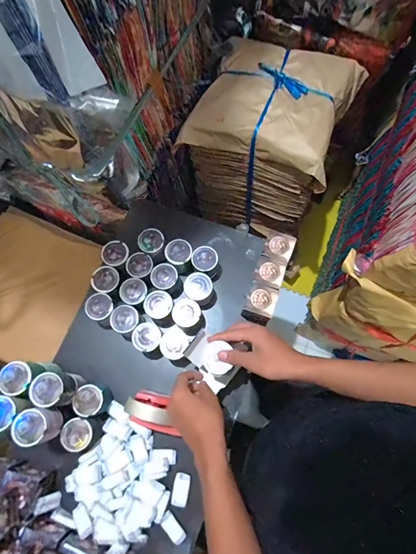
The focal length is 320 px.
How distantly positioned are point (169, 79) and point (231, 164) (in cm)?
26.3

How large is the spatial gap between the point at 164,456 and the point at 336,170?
124.8cm

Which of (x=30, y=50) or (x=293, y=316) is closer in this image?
(x=30, y=50)

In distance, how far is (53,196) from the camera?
86.4 cm

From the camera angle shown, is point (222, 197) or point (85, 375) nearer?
point (85, 375)

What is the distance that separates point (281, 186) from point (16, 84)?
66.6cm

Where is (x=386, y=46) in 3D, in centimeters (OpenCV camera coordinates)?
(48.5, -62.6, 87.6)

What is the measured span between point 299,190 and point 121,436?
0.742 metres

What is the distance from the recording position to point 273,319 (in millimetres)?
1468

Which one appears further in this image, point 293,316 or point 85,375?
point 293,316

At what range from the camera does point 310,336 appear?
1349 millimetres

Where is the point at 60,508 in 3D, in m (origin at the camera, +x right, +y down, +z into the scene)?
(-0.268, 0.422, 0.587)

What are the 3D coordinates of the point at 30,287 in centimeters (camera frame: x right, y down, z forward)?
(-46.7, 2.8, 85.0)

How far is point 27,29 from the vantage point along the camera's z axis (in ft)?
1.263

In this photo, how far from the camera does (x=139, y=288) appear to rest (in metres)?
0.662

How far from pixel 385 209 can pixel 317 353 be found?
0.765 meters

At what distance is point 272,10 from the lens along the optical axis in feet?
3.004

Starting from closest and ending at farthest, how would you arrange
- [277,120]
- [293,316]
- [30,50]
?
[30,50] → [277,120] → [293,316]

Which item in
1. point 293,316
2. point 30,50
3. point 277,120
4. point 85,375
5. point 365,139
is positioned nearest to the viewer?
point 30,50

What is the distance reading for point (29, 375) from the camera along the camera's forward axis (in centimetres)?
55.0

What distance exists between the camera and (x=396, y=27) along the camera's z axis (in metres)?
0.819

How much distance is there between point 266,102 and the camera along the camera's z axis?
0.827 m

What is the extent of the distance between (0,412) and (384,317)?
798mm
